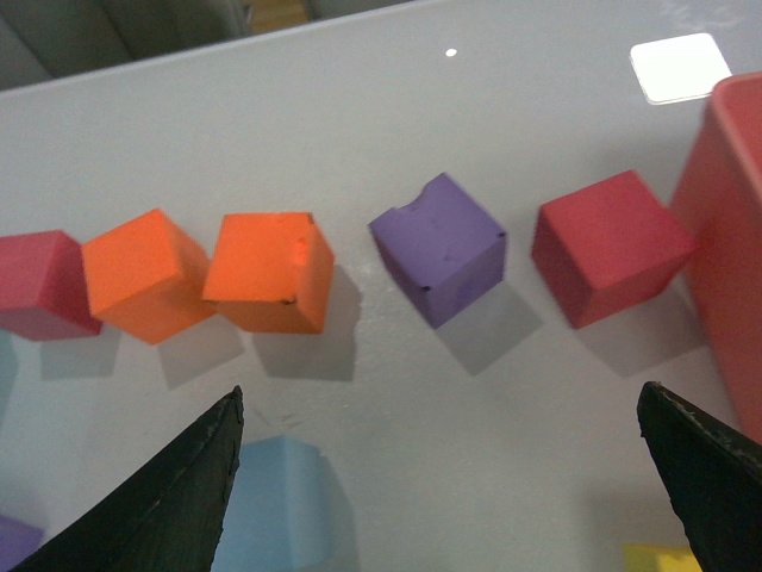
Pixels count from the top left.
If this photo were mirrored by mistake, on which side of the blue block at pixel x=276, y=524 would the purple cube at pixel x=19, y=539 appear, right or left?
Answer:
Right.
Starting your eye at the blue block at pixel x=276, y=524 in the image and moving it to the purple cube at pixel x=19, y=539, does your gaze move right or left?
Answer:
Left.
